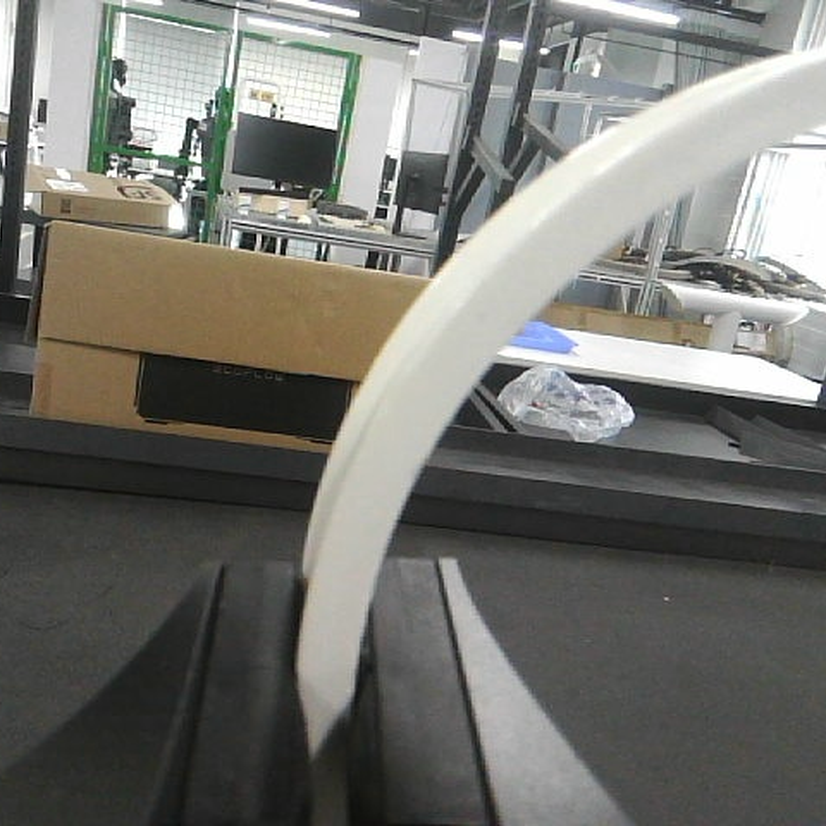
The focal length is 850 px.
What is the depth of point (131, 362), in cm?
93.7
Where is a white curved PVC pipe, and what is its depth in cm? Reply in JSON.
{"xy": [651, 159], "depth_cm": 8.5}
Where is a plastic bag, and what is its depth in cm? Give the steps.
Location: (544, 396)
Edges: (508, 385), (629, 424)
Size in pixels = sqrt((629 - 508)**2 + (424 - 385)**2) = 127 px
Real size ~ 25.0 cm
Distance from the camera = focal length * real size / size in pixels = 850 * 25.0 / 127 = 167.3 cm
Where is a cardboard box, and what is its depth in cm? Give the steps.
Location: (166, 336)
Edges: (210, 438), (239, 251)
Size in pixels = sqrt((239 - 210)**2 + (438 - 251)**2) = 189 px
Real size ~ 21.3 cm
Distance from the camera = focal length * real size / size in pixels = 850 * 21.3 / 189 = 95.8 cm
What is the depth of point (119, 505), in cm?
93.2
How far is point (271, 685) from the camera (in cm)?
8.2
